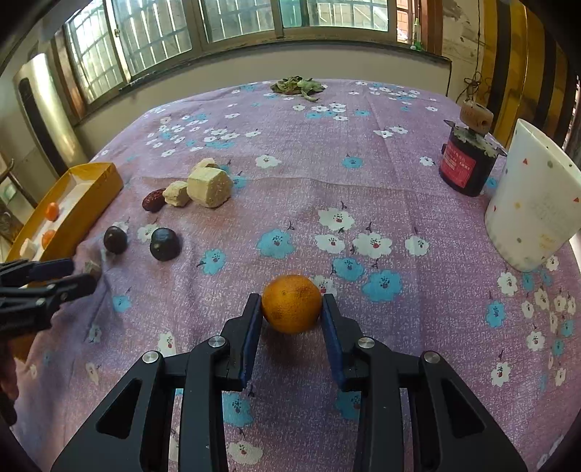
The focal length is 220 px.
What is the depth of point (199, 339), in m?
0.119
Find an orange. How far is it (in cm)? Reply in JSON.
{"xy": [291, 298], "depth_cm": 10.4}
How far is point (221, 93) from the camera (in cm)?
44.0
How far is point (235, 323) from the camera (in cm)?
9.0
